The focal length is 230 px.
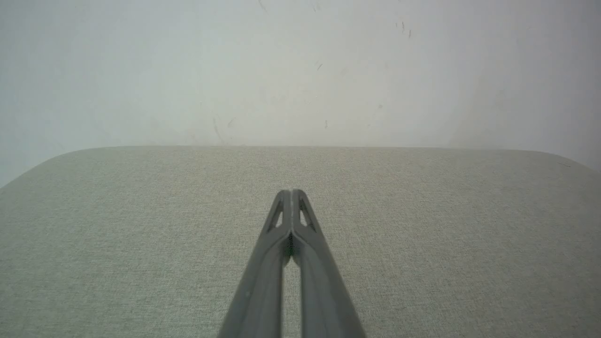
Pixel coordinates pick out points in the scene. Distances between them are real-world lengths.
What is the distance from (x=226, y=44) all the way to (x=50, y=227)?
0.40 metres

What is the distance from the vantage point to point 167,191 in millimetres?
286

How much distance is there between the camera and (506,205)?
28.3 cm

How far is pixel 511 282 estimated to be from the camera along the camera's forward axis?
19.3 cm

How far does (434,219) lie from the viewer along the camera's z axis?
25.3 centimetres

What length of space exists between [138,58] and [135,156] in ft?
0.74

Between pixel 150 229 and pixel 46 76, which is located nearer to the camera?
pixel 150 229

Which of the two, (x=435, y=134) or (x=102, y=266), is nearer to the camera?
(x=102, y=266)

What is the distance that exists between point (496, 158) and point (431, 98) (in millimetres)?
201

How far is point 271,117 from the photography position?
54.7 cm

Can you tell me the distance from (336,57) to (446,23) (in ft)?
0.76

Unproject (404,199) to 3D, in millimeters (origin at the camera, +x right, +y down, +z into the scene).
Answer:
(128, 45, 283)

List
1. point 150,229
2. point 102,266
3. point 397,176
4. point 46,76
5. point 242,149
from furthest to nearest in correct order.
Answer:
point 46,76 → point 242,149 → point 397,176 → point 150,229 → point 102,266

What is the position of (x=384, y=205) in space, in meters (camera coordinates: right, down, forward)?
(0.100, 0.051, 0.271)

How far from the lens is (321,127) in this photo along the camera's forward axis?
1.868 ft

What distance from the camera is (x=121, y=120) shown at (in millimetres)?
526

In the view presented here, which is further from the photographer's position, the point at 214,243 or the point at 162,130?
the point at 162,130

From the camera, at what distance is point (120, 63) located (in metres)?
0.46

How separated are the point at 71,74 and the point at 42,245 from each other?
16.97 inches

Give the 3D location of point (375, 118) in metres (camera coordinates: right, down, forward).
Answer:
(0.185, -0.109, 0.565)

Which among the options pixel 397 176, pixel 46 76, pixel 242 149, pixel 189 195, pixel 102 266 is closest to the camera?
pixel 102 266

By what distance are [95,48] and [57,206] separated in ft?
1.16

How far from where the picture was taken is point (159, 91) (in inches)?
19.59
